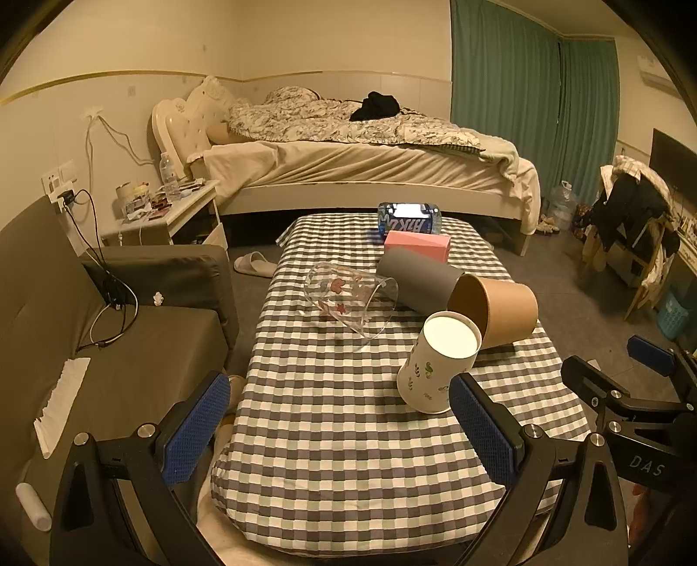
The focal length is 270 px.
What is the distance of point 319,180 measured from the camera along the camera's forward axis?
4.035 feet

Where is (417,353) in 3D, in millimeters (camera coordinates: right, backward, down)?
(68, -223, 48)

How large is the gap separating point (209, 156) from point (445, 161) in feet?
4.002

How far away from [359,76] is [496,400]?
2863 millimetres

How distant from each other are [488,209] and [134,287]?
165.9cm

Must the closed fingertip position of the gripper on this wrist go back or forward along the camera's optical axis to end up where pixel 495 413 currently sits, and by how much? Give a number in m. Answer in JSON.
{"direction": "back", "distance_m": 0.056}

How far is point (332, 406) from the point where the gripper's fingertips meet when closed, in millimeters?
136

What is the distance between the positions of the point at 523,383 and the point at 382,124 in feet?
4.541

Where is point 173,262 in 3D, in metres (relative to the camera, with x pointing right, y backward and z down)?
(-0.444, -0.618, -0.095)

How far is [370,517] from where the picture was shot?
163mm

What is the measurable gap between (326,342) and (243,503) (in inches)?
7.91

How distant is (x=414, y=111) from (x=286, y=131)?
1100 millimetres

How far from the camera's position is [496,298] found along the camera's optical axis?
24.4 cm

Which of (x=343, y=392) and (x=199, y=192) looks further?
(x=199, y=192)

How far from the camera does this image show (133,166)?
89.1 cm

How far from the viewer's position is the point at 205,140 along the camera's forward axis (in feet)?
4.294

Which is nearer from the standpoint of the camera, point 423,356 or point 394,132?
point 423,356

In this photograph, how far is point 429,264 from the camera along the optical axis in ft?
1.030

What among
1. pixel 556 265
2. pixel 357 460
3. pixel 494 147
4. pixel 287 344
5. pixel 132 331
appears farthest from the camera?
pixel 556 265

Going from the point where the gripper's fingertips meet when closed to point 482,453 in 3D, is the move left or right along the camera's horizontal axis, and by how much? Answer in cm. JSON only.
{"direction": "right", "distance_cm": 5.0}

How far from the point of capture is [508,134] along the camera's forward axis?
7.289 feet

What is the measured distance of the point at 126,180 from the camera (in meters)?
0.869

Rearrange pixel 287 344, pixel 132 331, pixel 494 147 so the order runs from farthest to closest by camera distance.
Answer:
pixel 494 147 → pixel 132 331 → pixel 287 344

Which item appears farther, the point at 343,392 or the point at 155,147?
the point at 155,147

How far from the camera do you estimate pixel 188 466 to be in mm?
66

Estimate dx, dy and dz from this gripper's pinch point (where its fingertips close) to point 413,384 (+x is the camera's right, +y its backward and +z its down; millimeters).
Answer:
(68, -101, 45)

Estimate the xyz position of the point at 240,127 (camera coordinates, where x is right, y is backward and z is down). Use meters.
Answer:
(-0.576, -1.267, -1.001)
